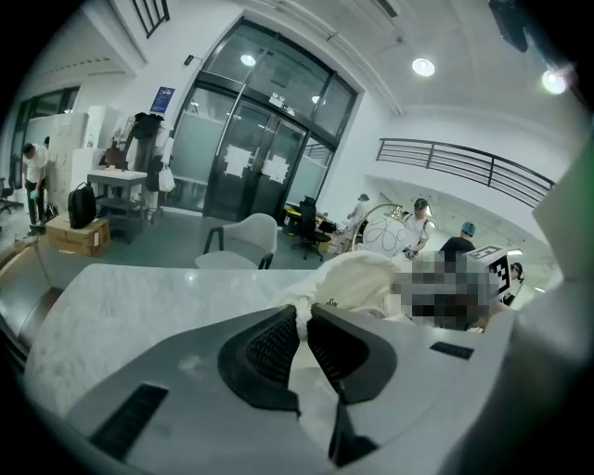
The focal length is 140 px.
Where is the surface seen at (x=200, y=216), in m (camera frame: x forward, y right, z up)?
(2.462, -2.001, 0.418)

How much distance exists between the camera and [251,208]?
2.980 m

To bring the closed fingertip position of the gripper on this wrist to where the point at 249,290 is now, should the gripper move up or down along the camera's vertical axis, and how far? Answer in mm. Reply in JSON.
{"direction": "down", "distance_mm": 111}

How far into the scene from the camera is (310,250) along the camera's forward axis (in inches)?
119.02

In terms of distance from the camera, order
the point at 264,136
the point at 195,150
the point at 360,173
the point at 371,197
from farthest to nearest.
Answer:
1. the point at 371,197
2. the point at 360,173
3. the point at 264,136
4. the point at 195,150

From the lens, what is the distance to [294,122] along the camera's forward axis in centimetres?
253.6

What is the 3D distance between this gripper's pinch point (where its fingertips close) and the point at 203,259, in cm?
99.7

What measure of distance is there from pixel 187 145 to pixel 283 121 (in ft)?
6.294

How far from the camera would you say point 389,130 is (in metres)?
3.291

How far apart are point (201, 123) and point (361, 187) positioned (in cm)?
423.2

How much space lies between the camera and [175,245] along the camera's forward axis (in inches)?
56.59

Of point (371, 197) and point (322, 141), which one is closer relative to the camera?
point (322, 141)

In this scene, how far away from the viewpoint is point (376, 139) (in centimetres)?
338.5

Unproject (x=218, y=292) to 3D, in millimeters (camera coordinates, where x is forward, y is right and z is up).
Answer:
(346, -230, -155)

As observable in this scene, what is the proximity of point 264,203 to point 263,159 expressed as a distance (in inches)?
38.04

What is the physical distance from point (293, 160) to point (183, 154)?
7.366ft

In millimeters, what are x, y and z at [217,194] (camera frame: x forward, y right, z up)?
(2504, -1657, 861)

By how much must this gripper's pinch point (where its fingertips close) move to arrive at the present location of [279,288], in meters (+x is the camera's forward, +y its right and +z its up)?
(0.359, -0.081, -0.123)

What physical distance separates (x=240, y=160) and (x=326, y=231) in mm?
2314

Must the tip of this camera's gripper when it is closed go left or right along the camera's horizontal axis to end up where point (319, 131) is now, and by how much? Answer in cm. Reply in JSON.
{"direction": "right", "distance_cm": 43.6}

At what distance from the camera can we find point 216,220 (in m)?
2.611

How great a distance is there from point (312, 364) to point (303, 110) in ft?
12.629

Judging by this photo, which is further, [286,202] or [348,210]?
[348,210]

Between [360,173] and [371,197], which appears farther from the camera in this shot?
[371,197]

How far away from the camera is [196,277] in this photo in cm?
35.3

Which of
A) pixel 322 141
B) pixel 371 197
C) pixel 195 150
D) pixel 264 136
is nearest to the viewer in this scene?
pixel 195 150

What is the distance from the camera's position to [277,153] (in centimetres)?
272.1
